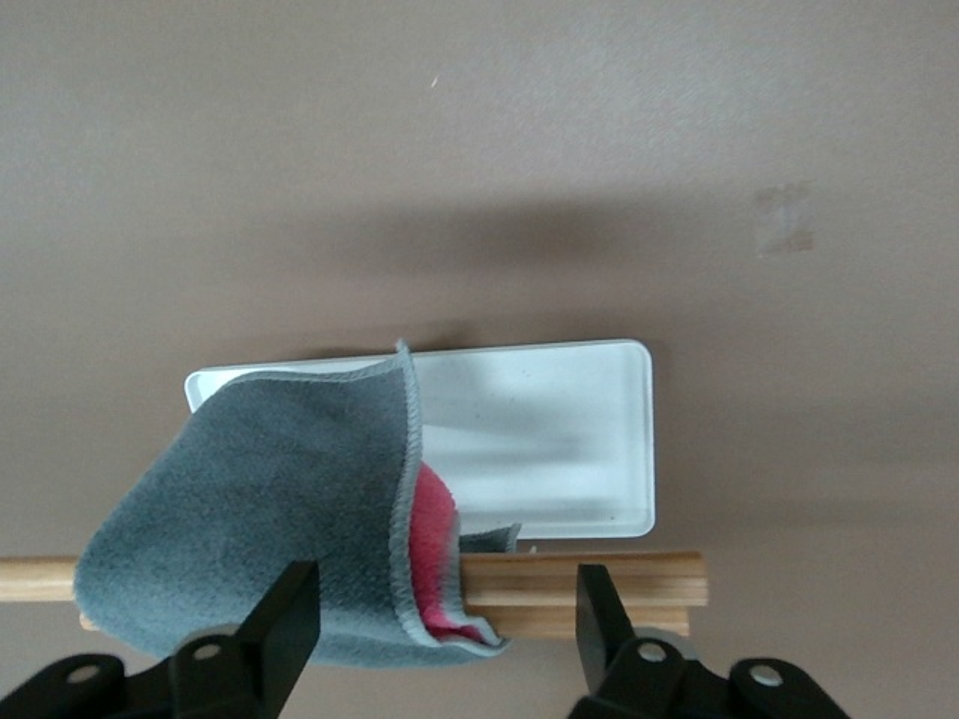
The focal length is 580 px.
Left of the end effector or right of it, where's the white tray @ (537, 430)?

Right for the white tray.

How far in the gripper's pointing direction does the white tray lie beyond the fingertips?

Around 13.4 cm to go.

